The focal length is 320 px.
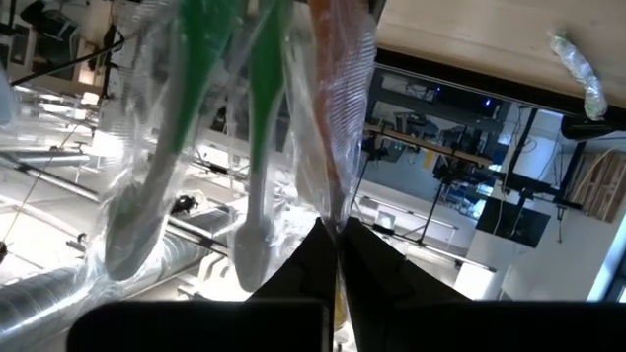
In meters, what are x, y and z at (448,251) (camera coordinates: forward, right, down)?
(4.112, 1.761, 0.986)

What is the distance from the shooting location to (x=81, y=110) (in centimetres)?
447.6

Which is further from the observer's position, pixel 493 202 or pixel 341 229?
pixel 493 202

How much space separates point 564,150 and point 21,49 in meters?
6.573

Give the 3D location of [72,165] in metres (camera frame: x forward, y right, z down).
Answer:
(4.424, -3.336, -0.150)

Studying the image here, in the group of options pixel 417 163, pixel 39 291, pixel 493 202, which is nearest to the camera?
pixel 39 291

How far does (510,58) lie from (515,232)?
3132 mm

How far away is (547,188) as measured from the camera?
112.29 inches

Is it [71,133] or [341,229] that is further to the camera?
[71,133]

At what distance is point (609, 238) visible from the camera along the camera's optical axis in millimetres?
3998

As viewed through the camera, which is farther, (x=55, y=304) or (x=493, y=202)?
(x=493, y=202)

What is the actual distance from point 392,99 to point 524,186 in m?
1.448

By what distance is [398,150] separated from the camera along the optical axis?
3.313 metres

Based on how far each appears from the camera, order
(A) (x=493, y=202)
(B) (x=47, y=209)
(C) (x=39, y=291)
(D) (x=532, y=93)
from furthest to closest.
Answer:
(B) (x=47, y=209) > (A) (x=493, y=202) > (C) (x=39, y=291) > (D) (x=532, y=93)

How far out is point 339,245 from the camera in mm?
85

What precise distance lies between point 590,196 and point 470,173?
2602 mm

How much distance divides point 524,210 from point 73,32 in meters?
5.769

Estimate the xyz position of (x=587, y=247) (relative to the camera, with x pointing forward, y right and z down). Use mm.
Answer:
(4138, 3631, 952)

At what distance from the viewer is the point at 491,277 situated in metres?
4.460

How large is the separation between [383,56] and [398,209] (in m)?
3.477

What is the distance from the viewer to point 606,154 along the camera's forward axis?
412.0cm

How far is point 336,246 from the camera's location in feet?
0.269

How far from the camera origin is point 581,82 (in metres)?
0.305
